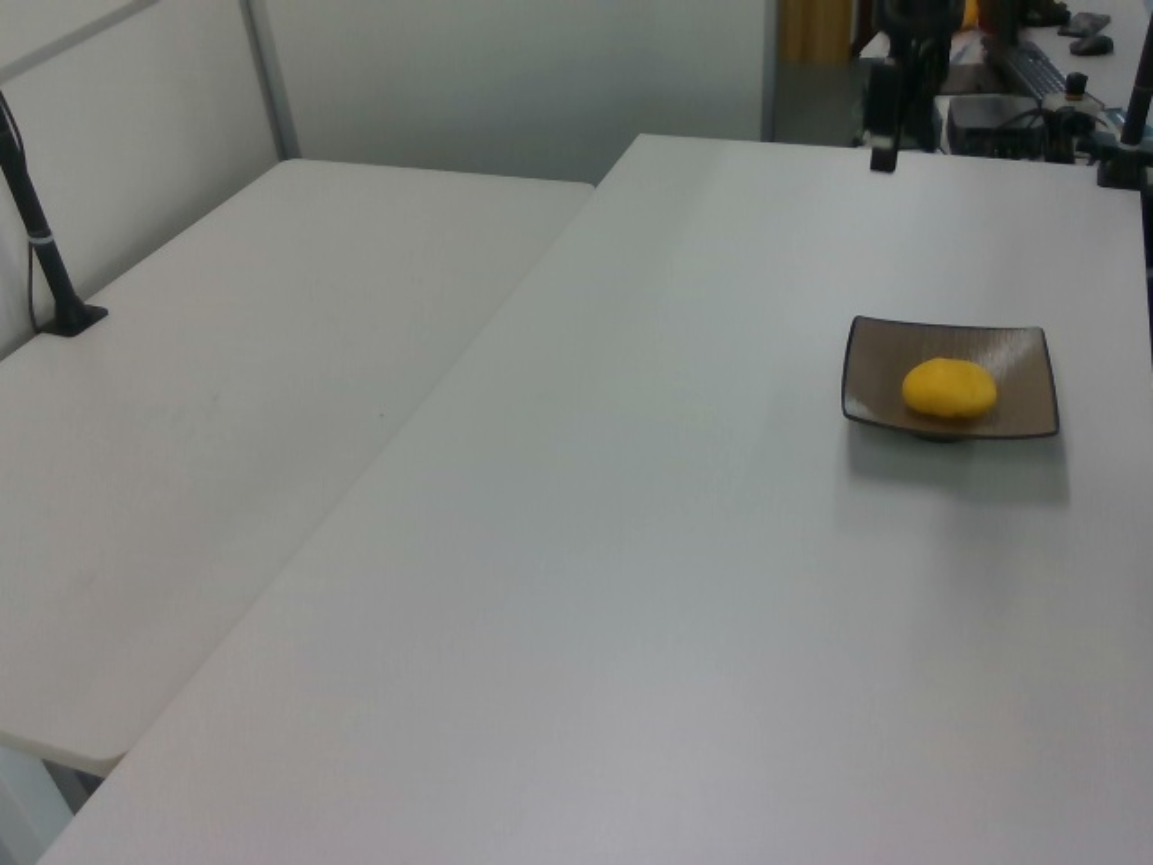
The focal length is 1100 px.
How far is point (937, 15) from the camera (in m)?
0.901
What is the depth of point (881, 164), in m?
0.966
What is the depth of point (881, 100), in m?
0.920
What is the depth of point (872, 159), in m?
0.968
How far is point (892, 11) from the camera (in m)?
0.911
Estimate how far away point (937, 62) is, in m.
0.958
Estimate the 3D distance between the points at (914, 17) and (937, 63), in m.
0.070
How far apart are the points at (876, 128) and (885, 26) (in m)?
0.084
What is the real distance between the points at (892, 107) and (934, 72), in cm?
9.2
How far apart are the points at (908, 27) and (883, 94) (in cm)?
5.7
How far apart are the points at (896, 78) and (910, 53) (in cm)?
3.4
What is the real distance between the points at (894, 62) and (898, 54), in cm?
2.5
